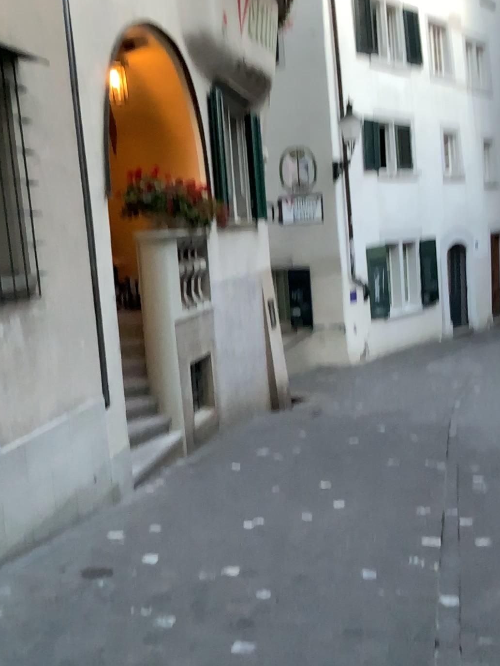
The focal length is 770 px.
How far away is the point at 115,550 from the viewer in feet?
15.3

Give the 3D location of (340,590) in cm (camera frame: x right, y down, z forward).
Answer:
(47, 133, 404)

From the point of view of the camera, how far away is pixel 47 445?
4953 mm

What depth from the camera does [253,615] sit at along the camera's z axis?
3708 mm

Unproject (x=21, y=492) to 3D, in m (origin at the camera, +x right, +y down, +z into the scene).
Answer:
(-1.38, 0.96, 4.63)

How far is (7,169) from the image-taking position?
4667 mm

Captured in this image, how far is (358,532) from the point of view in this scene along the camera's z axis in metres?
4.95

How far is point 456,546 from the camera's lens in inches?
182

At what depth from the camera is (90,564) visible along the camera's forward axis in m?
4.42

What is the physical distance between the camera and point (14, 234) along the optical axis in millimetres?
4728

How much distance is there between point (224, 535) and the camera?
16.2ft

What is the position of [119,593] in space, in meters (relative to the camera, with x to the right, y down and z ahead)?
(-0.67, 1.34, 3.98)
